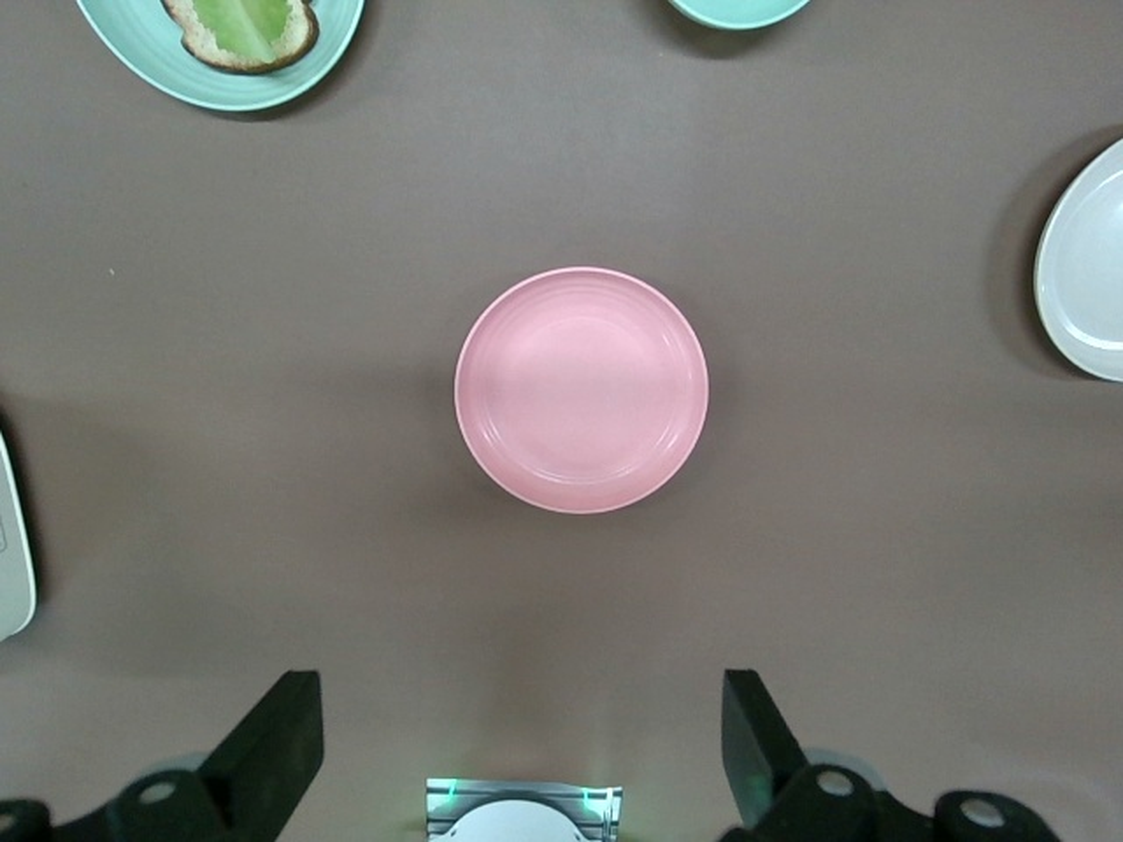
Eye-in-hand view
width of the pink plate seen at (581,390): 7.8 inches
the pink plate seen at (581,390) distance from lens: 21.7 inches
